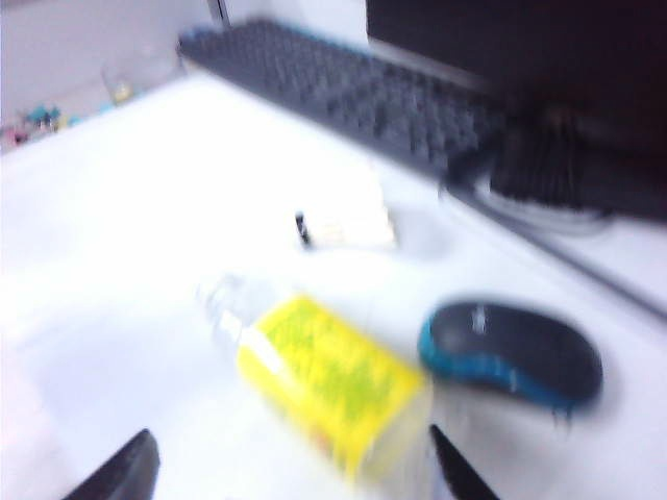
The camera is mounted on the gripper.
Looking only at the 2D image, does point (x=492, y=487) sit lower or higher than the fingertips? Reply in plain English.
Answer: Point (x=492, y=487) is lower in the 2D image.
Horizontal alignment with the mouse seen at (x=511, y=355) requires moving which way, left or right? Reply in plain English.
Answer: Relative to the gripper, the mouse seen at (x=511, y=355) is on the right.
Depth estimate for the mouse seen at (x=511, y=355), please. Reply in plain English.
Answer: The range from the camera to the mouse seen at (x=511, y=355) is 24.4 cm.
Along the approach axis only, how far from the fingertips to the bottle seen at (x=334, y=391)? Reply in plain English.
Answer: The fingertips would draw level with the bottle seen at (x=334, y=391) after a forward move of 8.7 cm.
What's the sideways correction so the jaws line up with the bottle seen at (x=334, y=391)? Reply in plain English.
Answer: The side offset from the fingertips to the bottle seen at (x=334, y=391) works out to 0.5 cm to the right.
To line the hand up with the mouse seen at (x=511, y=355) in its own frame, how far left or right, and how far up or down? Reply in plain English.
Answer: The in-plane displacement from the gripper axis to the mouse seen at (x=511, y=355) amounts to 9.5 cm to the right and 9.2 cm down.
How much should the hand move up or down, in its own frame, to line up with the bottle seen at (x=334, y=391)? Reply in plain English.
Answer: In gripper coordinates, the vertical correction needed to align with the bottle seen at (x=334, y=391) is 8.5 cm down.
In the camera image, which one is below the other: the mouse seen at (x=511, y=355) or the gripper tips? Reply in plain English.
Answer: The gripper tips appear below the mouse seen at (x=511, y=355) in the camera image.
